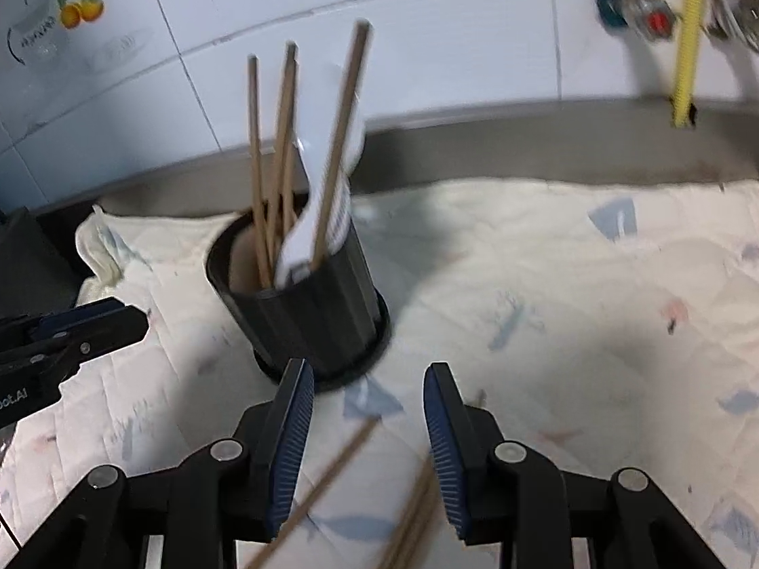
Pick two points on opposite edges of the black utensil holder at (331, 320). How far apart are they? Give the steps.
True size ≈ 9.4 cm
Edge pixels: (242, 330), (364, 258)
Size in pixels = √((364 - 242)² + (330 - 258)²) = 142 px
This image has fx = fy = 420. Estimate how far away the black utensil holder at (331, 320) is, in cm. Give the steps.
Depth = focal length · true size / size in pixels = 420 · 9.4 / 142 = 27.8 cm
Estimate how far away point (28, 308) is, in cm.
37.2
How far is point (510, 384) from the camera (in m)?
0.266
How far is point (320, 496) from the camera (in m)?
0.239
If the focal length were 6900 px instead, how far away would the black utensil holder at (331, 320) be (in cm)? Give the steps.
Depth = focal length · true size / size in pixels = 6900 · 9.4 / 142 = 456.8 cm
